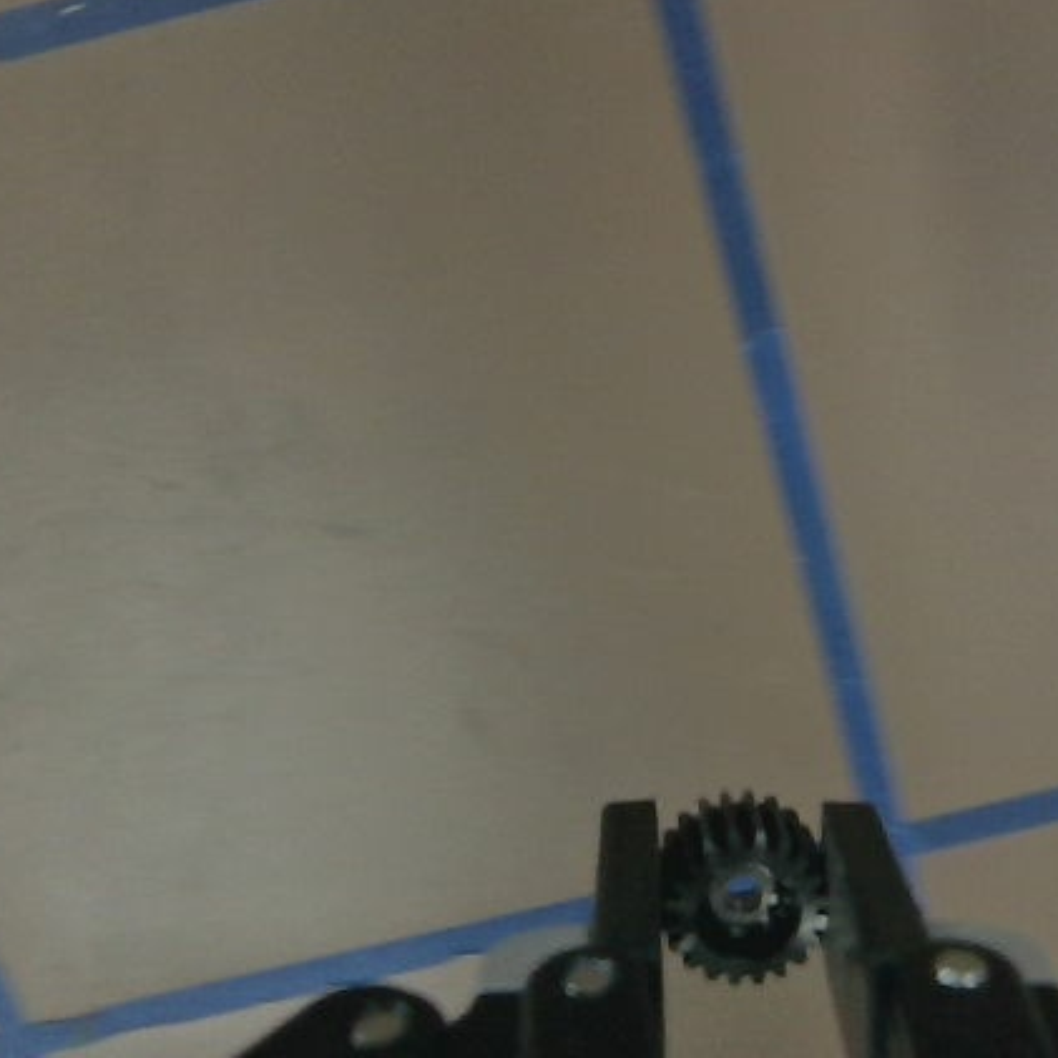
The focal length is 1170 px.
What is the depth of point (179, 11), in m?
0.252
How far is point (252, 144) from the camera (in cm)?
25.9
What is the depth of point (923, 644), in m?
0.293
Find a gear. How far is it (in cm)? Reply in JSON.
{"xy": [740, 863], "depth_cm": 14.4}
